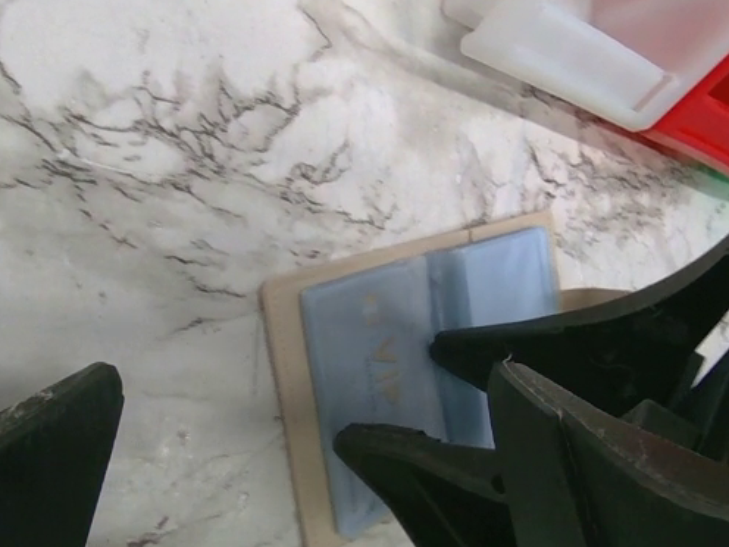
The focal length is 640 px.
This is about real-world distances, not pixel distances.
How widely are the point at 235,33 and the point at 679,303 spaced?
161 millimetres

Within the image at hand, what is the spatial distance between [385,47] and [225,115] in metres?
0.07

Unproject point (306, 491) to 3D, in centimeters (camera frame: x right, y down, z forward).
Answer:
(-2.1, 7.9, 22.8)

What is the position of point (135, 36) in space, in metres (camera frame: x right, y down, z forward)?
(-0.068, -0.070, 0.187)

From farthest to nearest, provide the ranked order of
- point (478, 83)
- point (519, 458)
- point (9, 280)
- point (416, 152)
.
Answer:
point (478, 83) > point (416, 152) > point (9, 280) > point (519, 458)

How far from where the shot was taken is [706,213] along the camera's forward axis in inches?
16.16

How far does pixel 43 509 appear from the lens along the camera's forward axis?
104 mm

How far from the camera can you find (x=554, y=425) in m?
0.11

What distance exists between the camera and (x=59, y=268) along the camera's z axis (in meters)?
0.17

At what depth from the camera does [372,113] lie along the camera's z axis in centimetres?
24.3

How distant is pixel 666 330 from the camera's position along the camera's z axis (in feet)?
0.64

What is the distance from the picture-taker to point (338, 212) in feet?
0.77

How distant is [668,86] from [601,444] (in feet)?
0.79

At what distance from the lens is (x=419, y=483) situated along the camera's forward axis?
19.5 cm

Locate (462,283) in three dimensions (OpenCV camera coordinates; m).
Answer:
(0.041, 0.004, 0.274)

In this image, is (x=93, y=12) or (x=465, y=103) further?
(x=465, y=103)

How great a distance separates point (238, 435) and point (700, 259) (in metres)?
0.15

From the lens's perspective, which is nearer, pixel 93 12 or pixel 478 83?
pixel 93 12

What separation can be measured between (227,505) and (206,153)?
0.12m

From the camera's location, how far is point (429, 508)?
0.20m

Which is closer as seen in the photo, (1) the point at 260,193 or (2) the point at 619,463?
(2) the point at 619,463

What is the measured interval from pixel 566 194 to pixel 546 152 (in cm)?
2.6

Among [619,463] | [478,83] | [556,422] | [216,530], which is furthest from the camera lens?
[478,83]
